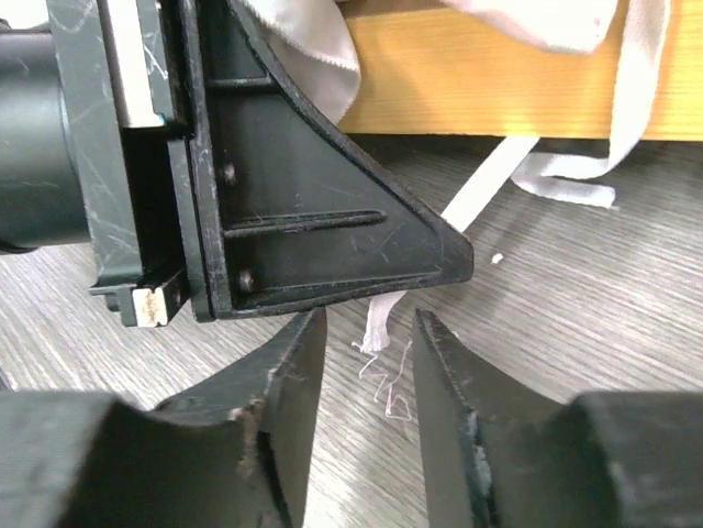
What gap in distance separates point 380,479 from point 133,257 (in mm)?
118

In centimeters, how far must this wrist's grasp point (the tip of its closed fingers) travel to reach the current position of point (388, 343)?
5.2

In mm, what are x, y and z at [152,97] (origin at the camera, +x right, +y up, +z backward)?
(-44, 37, -108)

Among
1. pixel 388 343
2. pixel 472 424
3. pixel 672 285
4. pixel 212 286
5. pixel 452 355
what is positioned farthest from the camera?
pixel 388 343

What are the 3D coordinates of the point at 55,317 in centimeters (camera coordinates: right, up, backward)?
(-17.8, -3.2, -29.4)

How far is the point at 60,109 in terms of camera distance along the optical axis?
113 mm

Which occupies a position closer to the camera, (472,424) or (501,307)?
(472,424)

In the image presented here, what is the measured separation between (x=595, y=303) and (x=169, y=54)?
15.9 cm

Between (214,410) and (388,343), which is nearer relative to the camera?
(214,410)

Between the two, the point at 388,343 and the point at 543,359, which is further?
the point at 388,343

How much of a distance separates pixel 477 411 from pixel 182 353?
0.20 meters

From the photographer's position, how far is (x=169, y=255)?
0.13 m

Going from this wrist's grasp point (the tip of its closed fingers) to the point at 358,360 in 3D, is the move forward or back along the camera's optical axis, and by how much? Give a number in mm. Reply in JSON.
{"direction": "forward", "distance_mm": 50}

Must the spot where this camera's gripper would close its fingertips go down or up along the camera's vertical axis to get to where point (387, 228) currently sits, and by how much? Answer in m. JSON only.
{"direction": "up", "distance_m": 0.028}

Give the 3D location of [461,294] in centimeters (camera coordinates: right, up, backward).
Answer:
(4.6, -1.3, -19.5)

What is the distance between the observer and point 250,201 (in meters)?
0.14

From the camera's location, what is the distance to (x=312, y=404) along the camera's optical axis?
5.21 inches

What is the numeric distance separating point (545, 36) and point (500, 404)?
0.10 meters

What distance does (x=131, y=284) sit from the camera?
0.11 meters

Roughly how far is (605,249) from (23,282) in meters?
0.35

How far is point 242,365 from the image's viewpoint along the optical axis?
97 mm

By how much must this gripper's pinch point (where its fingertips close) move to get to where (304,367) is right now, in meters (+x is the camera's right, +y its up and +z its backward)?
(-0.016, -0.008, 0.034)

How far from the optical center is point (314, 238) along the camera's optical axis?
0.14 metres

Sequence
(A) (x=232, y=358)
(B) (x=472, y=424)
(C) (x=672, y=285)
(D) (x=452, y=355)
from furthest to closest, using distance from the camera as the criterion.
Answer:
(A) (x=232, y=358)
(C) (x=672, y=285)
(D) (x=452, y=355)
(B) (x=472, y=424)

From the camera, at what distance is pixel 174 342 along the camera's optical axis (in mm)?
246

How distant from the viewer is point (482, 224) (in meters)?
0.21

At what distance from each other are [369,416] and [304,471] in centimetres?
7.0
